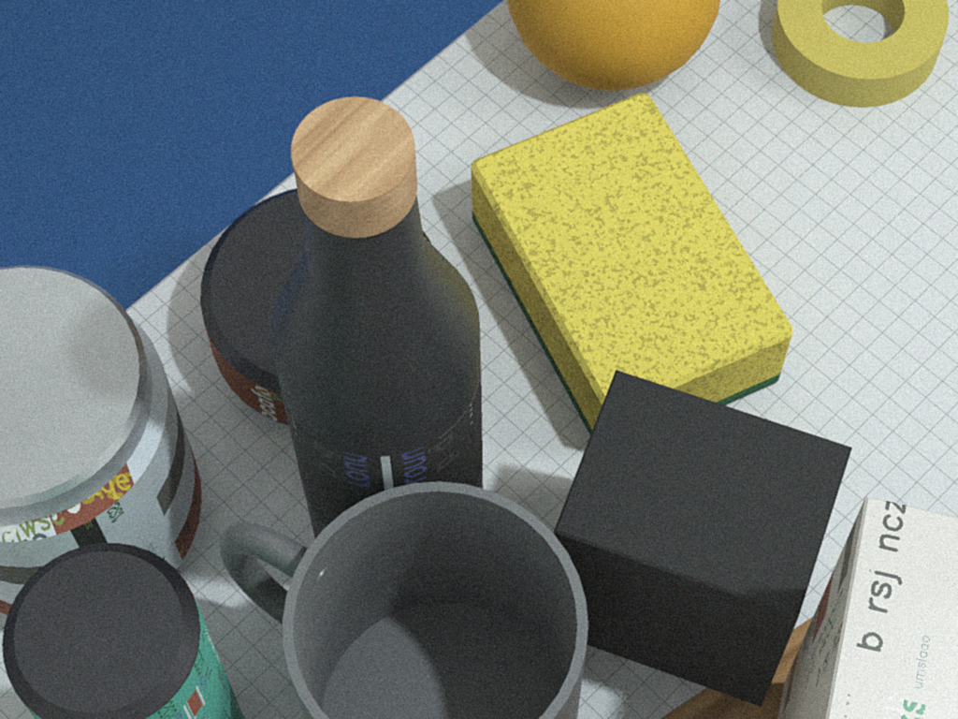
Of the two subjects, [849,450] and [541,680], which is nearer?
[849,450]

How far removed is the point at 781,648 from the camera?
58.8 centimetres

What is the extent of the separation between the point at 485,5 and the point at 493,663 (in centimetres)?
110.6

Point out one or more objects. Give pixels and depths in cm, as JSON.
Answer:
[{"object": "bottle", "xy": [372, 322], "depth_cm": 51.3}]

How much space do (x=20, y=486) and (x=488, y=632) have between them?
0.556ft

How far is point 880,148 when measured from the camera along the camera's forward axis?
74.1cm

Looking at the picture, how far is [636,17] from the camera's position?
696mm

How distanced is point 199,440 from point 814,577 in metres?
0.220

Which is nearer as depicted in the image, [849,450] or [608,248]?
[849,450]

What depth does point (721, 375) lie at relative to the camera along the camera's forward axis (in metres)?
0.666

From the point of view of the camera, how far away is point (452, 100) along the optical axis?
2.468ft

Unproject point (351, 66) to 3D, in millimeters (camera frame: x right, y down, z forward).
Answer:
(-108, -249, 1646)

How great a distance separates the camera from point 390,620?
0.653m

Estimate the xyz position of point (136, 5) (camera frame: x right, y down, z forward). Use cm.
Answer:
(-29.7, -30.6, 167.7)

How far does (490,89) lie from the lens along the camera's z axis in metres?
0.755

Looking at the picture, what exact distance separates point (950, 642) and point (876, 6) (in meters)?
0.355

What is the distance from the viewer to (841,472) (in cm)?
58.1

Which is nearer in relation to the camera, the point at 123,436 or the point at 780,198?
the point at 123,436
